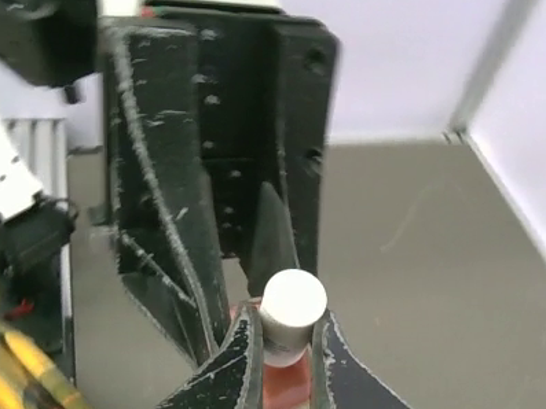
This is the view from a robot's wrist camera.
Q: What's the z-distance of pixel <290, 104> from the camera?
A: 17.7 cm
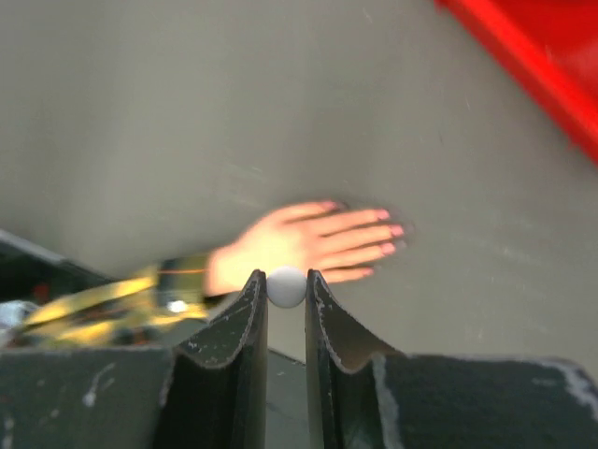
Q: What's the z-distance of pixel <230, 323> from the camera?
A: 9.1 cm
